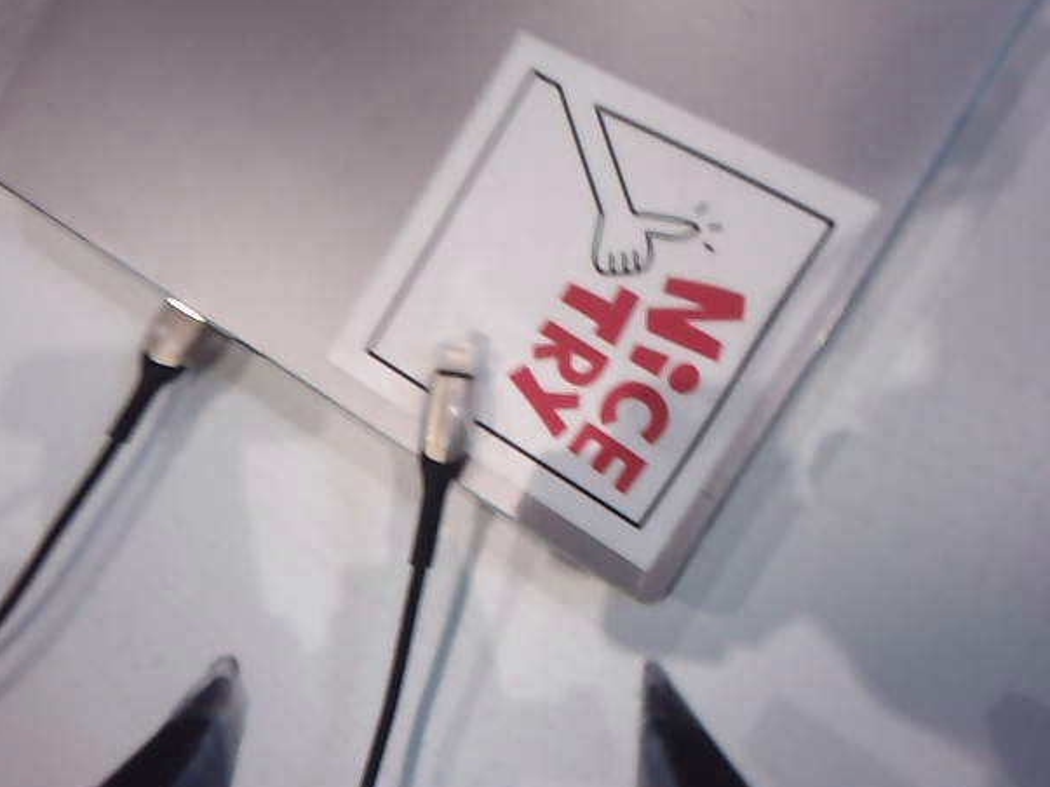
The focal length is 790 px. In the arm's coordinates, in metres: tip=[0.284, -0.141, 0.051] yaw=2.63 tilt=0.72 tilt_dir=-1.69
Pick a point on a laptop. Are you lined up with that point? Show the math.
Laptop: pixel (286, 121)
Where the gripper would land if lowered vertically: (596, 606)
Offset right in the picture: about -0.075 m
Offset up in the picture: about 0.117 m
Picture right, in the arm's axes = (cos(yaw), sin(yaw)) = (cos(2.63), sin(2.63)) = (-0.872, 0.490)
Picture up, in the arm's axes = (-sin(yaw), cos(yaw)) = (-0.490, -0.872)
Move = offset right * picture right + offset up * picture up = -0.075 * (-0.872, 0.490) + 0.117 * (-0.490, -0.872) = (0.008, -0.139) m
Target = tip + move = (0.284, -0.141) + (0.008, -0.139) = (0.292, -0.280) m
Distance to move = sqrt(0.008^2 + (-0.139)^2) = 0.139 m
Lined up (within 0.02 m)? 0.139 >= 0.02, so no
